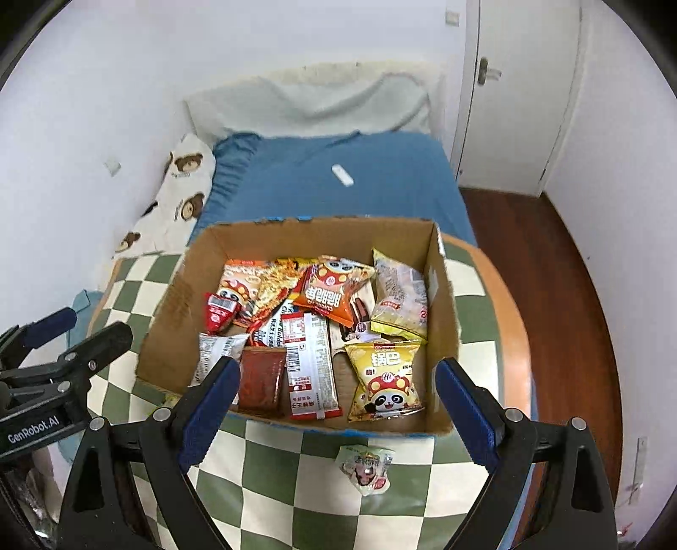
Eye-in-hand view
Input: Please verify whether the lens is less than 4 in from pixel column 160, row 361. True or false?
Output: False.
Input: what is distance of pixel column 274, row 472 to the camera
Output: 9.9 in.
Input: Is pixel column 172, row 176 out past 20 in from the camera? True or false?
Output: True.
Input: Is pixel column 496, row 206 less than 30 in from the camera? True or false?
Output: False.
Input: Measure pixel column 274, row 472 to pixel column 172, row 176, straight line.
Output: 52.1 in.
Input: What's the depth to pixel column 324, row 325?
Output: 12.4 in.
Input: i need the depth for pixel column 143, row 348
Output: 9.2 in.
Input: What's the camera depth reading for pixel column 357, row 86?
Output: 42.3 in.
